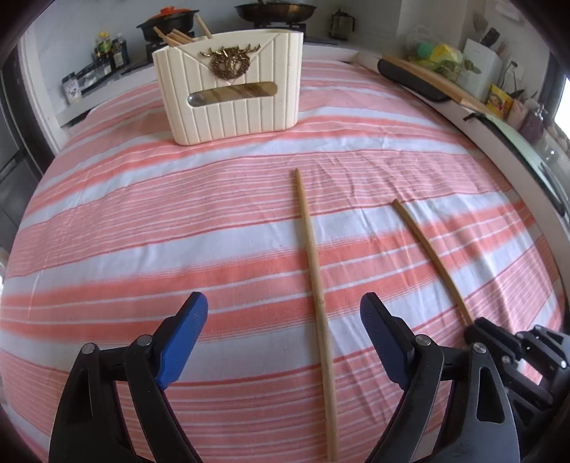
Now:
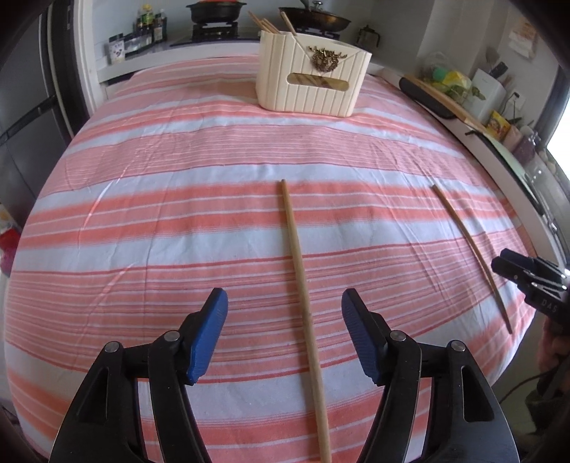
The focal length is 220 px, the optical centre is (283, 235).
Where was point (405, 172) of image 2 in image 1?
[368, 206]
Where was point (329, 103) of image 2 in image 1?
[256, 116]
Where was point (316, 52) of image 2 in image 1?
[212, 55]
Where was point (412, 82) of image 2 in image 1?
[392, 64]
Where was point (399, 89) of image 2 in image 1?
[378, 73]
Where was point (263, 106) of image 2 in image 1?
[177, 142]
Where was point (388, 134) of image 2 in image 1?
[350, 141]
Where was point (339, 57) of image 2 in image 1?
[249, 52]
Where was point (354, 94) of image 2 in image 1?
[289, 95]
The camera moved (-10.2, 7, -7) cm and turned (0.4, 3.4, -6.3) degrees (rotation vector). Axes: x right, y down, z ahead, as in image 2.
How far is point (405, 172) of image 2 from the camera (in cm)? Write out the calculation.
Same point in image 1: (368, 206)
Lens distortion: too large to triangulate
Depth by eye ≈ 26.1 cm
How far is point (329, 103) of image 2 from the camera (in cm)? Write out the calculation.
Same point in image 1: (256, 116)
Lens distortion: too large to triangulate
Depth by eye ≈ 29.5 cm
